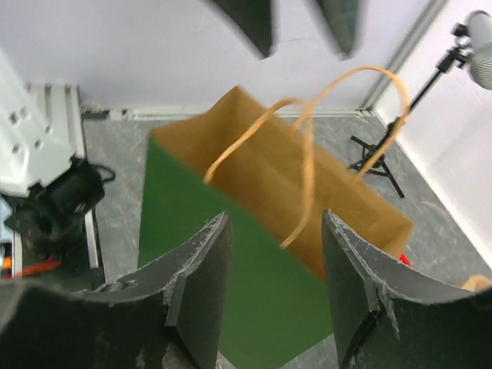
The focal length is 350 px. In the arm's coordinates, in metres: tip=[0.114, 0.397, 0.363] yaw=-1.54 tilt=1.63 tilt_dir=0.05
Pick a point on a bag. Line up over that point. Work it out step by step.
Bag: at (278, 315)
Spot straight below the gripper: below the picture
Offset right in the picture ≈ 0.058 m
Offset up in the picture ≈ 0.028 m
Picture right, in the arm's axes = (cos(yaw), sin(yaw)) = (cos(-1.54), sin(-1.54)) = (0.031, -1.000)
Picture up, in the arm's axes = (-sin(yaw), cos(yaw)) = (1.000, 0.031)
Move = offset right × picture right + offset up × picture up = 0.058 × (0.031, -1.000) + 0.028 × (1.000, 0.031) = (0.030, -0.057) m
Goal = tip + move = (0.114, 0.397) + (0.030, -0.057) = (0.144, 0.340) m
Distance to move = √(0.030² + (-0.057)²) = 0.064 m
Lined up before moving (within 0.02 m)? 0.064 ≥ 0.02, so no
